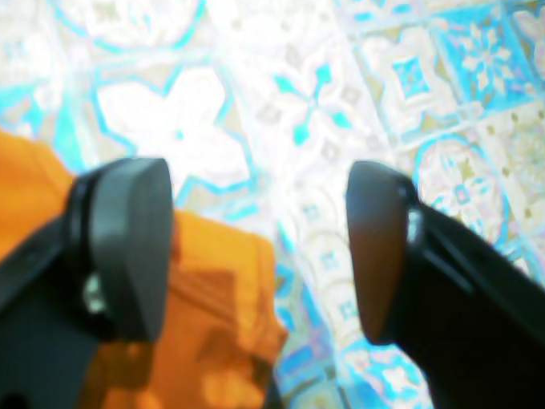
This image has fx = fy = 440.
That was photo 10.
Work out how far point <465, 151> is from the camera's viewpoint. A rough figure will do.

32 cm.

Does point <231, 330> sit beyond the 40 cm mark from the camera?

No.

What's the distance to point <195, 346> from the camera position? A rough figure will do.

19 cm.

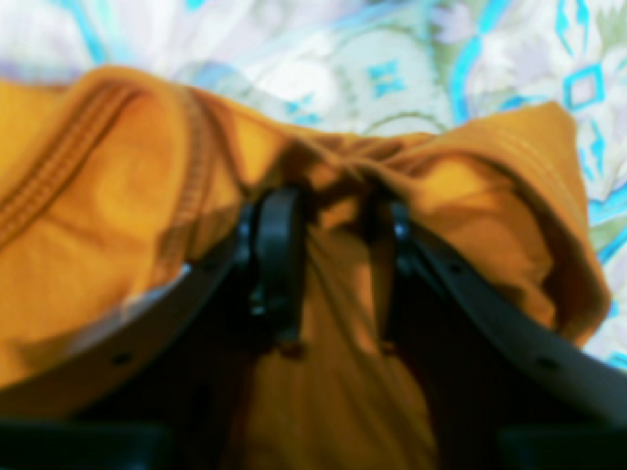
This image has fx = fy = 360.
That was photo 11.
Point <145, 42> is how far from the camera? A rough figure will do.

10 cm.

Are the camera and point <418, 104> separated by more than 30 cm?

No.

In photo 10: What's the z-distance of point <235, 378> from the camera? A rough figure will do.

20 cm.

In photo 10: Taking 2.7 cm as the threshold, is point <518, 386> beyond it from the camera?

Yes.

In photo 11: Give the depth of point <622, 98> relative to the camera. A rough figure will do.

12 cm.

